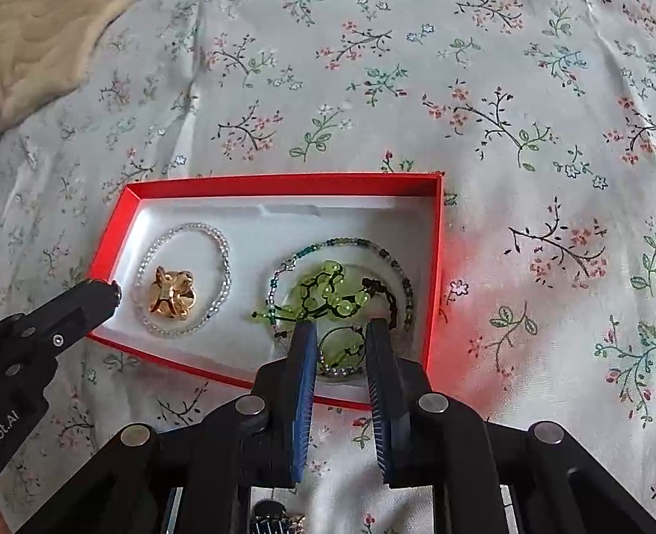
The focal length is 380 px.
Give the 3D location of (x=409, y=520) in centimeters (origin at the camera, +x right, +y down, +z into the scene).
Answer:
(3.7, 12.3, 15.1)

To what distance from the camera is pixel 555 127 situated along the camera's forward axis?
0.657ft

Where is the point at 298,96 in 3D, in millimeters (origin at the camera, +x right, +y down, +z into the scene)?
(-24, -130, 270)

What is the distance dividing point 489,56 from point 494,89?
0.119 feet

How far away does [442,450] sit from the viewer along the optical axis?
2.50 inches

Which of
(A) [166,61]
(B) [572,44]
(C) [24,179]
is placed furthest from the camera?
(C) [24,179]

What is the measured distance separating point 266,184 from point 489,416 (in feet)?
0.51

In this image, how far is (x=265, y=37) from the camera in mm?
299

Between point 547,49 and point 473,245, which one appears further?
point 547,49

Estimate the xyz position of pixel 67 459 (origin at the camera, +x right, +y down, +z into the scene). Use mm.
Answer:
(-200, 151, 213)

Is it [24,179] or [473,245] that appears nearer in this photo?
[473,245]

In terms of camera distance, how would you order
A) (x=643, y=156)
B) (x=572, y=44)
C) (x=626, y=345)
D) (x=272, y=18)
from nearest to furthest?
1. (x=626, y=345)
2. (x=643, y=156)
3. (x=572, y=44)
4. (x=272, y=18)

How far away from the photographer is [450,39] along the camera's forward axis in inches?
9.71

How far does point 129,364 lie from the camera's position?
0.23m

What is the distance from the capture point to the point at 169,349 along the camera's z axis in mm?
176

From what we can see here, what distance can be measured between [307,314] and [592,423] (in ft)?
0.49

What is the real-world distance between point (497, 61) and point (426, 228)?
0.17 m

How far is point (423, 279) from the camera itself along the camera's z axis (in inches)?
6.09

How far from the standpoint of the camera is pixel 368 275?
16.5 cm

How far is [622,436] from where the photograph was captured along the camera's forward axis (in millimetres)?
130

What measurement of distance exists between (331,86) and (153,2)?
0.34 m

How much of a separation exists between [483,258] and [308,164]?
0.416 feet

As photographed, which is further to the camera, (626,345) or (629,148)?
(629,148)
